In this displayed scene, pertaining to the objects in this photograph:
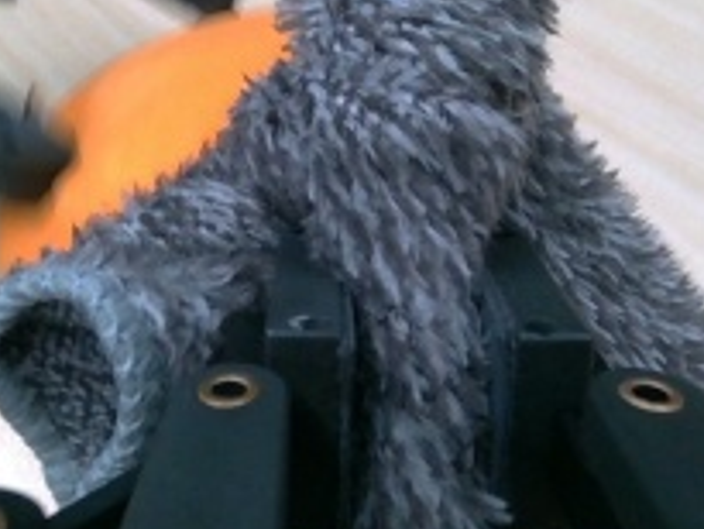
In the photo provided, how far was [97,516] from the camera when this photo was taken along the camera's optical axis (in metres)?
0.065

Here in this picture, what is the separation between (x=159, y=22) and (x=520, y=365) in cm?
29.8

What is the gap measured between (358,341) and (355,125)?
0.023 metres

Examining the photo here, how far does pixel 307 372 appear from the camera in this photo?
2.84 inches

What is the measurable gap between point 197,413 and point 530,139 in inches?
2.03

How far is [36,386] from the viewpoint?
0.322ft

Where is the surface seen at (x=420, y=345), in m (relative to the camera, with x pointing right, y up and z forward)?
(0.007, -0.008, 0.079)

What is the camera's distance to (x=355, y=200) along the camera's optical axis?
81 mm

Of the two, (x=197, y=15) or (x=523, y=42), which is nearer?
(x=523, y=42)

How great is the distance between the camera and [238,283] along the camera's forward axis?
88 millimetres

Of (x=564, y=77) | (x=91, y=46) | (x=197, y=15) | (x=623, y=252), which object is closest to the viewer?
(x=623, y=252)

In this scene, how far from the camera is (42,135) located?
0.415 ft

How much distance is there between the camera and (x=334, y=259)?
82 millimetres

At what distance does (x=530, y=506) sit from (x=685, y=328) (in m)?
0.036

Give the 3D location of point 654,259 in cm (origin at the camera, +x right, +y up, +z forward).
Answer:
(3.9, 0.1, 9.9)

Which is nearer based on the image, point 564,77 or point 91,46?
point 564,77

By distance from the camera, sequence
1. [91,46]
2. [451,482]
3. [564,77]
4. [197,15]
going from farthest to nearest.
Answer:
[91,46], [564,77], [197,15], [451,482]

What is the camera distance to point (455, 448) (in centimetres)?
7.8

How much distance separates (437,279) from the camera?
8.1 centimetres

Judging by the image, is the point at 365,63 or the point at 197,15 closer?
the point at 365,63

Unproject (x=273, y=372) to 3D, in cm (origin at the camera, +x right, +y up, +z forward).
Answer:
(-0.8, -1.0, 7.2)

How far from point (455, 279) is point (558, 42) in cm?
24.4
